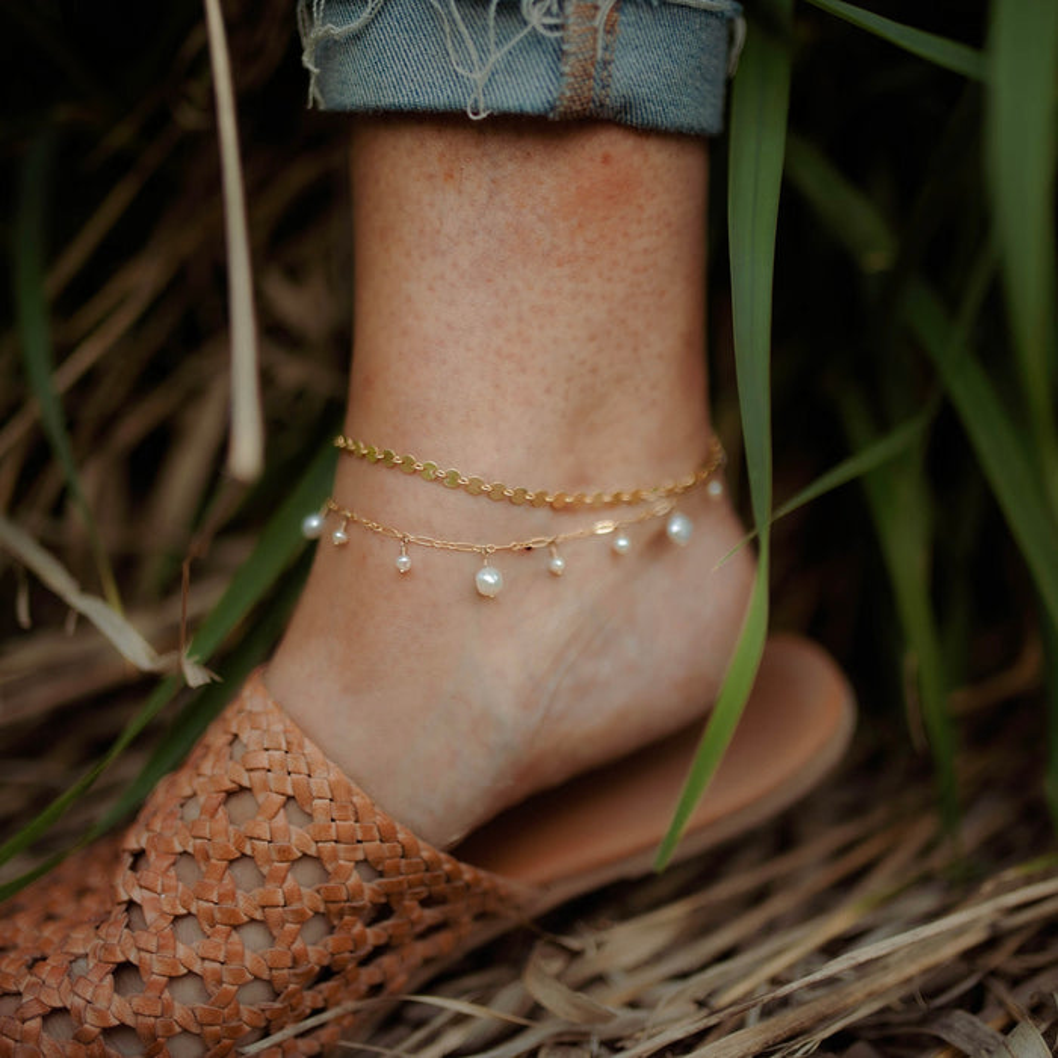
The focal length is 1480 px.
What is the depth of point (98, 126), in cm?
39.9
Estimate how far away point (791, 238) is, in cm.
40.1
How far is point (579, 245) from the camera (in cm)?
28.1
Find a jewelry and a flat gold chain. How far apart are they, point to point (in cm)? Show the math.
Jewelry: pixel (531, 544), depth ≈ 29.0 cm
Flat gold chain: pixel (531, 494), depth ≈ 28.9 cm
Gap in the image plane ≈ 1.0 cm
Depth gap = 29.0 - 28.9 = 0.1 cm
Straight-line distance = √(gap in the image plane² + depth gap²) = √(1.0² + 0.1²) = 1.0 cm
